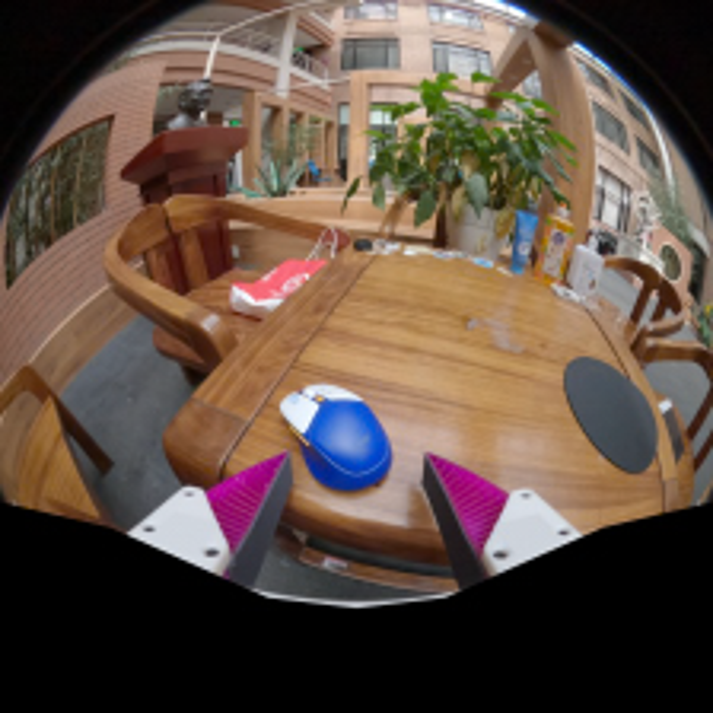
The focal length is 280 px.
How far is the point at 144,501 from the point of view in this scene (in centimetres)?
59.6

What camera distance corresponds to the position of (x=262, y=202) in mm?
2084

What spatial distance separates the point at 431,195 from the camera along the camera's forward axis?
83.8 centimetres

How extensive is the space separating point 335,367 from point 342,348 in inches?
1.35

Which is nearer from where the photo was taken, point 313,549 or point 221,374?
point 221,374

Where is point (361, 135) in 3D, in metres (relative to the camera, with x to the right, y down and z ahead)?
(0.067, -3.462, 3.343)

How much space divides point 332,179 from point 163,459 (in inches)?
286.30

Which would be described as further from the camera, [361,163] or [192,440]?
[361,163]

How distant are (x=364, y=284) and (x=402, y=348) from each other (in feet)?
0.60

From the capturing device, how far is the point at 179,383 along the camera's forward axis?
102.7cm

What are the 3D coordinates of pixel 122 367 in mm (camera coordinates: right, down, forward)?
(-1246, 64, 1073)

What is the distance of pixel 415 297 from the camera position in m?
0.44

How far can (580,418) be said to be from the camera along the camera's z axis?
0.772 feet

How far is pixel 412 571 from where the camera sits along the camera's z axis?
0.47 meters

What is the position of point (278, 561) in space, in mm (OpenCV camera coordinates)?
(-207, 544, 559)

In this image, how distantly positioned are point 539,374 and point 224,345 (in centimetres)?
45.8

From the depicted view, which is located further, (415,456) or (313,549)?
(313,549)

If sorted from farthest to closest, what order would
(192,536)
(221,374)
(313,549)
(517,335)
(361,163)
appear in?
(361,163), (313,549), (517,335), (221,374), (192,536)

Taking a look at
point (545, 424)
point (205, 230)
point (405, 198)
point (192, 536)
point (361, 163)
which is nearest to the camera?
point (192, 536)

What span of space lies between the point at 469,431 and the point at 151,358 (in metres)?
1.48

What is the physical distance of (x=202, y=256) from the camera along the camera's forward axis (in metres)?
0.85

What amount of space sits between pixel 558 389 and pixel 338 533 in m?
0.30

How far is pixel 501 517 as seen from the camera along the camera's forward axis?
0.08 meters
